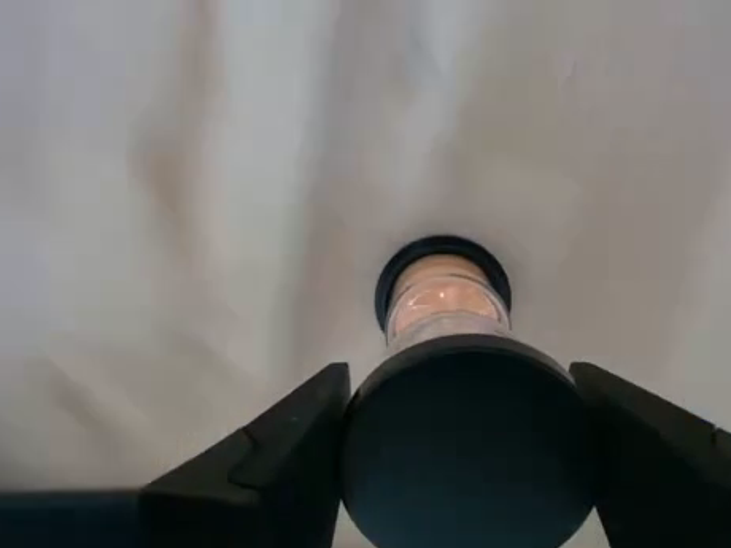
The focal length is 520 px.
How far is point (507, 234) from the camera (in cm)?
17.5
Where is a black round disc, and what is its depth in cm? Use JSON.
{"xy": [466, 445], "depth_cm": 8.2}
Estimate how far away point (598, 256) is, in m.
0.173
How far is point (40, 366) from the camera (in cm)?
21.1
